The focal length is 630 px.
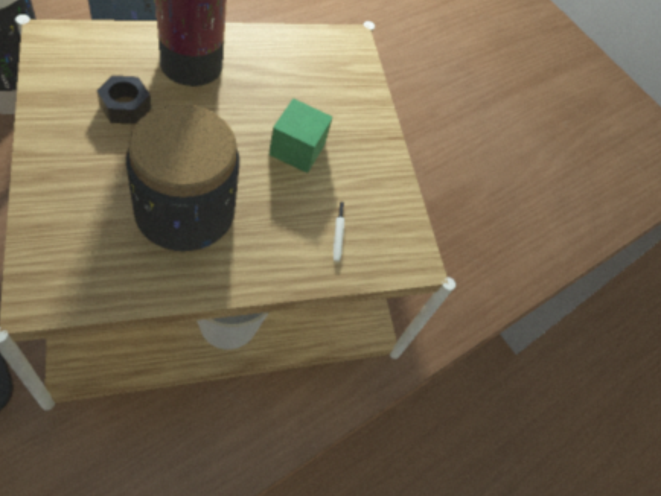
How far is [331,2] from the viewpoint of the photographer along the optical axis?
3.130ft

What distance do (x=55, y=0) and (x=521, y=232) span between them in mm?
701

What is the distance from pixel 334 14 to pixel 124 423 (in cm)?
64.9

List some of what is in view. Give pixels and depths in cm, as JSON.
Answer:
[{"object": "nut", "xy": [124, 90], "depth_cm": 56.6}, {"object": "block", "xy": [299, 134], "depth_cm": 53.8}, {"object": "jar", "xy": [183, 177], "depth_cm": 43.3}]

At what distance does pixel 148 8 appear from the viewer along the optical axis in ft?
2.291

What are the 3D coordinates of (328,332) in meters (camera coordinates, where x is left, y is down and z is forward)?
(0.002, 0.089, 0.676)

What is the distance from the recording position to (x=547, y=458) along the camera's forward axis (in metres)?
1.505

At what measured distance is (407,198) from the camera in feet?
1.889

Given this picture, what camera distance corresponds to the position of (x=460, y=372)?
157.1 centimetres

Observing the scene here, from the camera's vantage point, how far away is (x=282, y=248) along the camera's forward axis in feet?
1.732

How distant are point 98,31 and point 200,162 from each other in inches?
10.20

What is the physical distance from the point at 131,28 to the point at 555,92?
640 millimetres

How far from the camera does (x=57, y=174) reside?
0.524 m

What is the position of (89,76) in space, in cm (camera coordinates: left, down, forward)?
(22.1, -15.8, 57.8)

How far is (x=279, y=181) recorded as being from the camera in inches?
22.03
